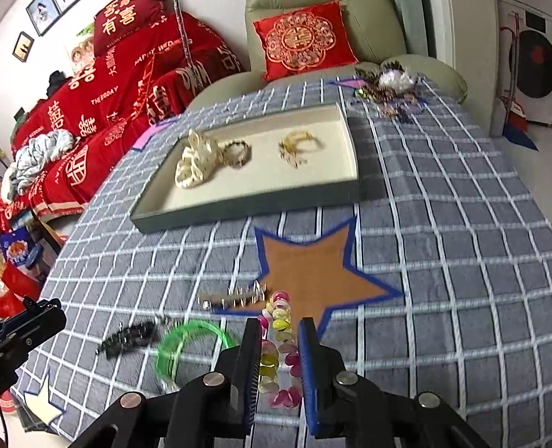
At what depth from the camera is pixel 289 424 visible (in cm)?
15.3

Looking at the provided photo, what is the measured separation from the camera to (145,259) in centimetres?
31.2

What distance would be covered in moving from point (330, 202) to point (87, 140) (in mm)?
1966

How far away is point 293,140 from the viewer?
394 mm

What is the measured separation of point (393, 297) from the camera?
20.0cm

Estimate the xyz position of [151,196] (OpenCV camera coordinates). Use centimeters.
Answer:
(-18.4, -4.5, 37.6)

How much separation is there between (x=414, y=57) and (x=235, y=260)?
102.5 cm

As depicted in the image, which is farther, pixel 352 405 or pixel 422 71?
pixel 422 71

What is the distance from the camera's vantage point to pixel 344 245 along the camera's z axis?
24.9 centimetres

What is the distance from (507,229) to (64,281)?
0.61m

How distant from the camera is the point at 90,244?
0.39 metres

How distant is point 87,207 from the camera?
48.6cm

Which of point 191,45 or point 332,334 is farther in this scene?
point 191,45

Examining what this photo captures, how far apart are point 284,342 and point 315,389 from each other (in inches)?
2.06

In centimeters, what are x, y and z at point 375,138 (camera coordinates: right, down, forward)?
(14.0, -12.5, 35.8)

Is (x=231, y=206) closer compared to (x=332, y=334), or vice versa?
(x=332, y=334)

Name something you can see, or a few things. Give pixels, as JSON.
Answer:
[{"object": "pastel bead bracelet", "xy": [281, 351]}, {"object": "green bangle", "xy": [188, 346]}]

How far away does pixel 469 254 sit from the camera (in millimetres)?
203
